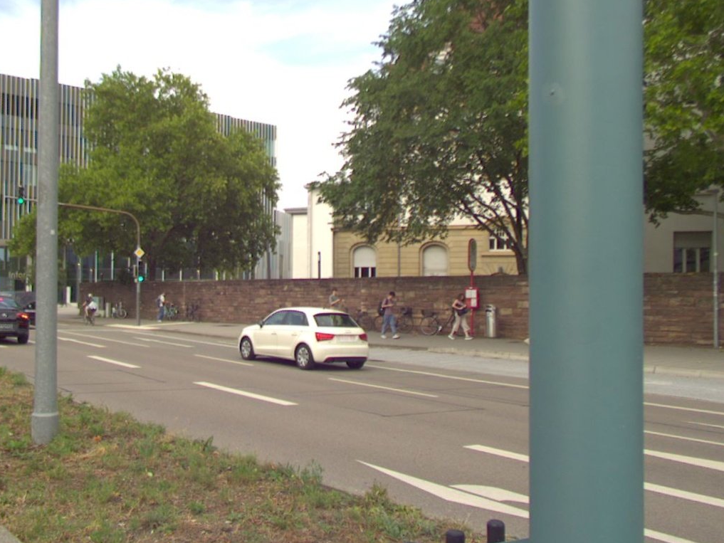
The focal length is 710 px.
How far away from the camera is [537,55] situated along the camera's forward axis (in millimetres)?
2400

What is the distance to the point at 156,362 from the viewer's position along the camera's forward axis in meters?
16.4

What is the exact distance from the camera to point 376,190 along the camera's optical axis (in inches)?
1062

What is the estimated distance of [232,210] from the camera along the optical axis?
42554 millimetres

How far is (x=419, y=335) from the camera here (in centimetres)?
2906

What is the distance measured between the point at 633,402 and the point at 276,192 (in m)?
35.0

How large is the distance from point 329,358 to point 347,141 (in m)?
15.5

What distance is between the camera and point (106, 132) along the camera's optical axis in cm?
4666

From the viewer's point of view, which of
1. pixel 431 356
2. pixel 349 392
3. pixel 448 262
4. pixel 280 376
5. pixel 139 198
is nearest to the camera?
pixel 349 392

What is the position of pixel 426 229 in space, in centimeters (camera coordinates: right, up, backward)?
(217, 145, -2594)

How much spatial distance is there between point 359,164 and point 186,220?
21373mm

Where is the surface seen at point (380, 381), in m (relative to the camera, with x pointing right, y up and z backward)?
(0.33, -2.18, -14.83)

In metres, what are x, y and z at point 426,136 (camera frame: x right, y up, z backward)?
(1.88, 4.00, -22.42)

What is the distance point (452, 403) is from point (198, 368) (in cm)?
637

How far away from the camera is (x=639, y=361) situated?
18921mm

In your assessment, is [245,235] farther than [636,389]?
Yes

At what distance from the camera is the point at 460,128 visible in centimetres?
2341

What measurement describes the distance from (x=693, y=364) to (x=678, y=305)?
5828 millimetres

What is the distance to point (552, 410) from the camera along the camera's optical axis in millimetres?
11417

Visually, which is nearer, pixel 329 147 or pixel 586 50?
pixel 586 50

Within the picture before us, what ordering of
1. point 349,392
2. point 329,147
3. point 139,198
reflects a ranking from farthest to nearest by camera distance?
point 139,198
point 329,147
point 349,392

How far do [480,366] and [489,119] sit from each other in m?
7.90
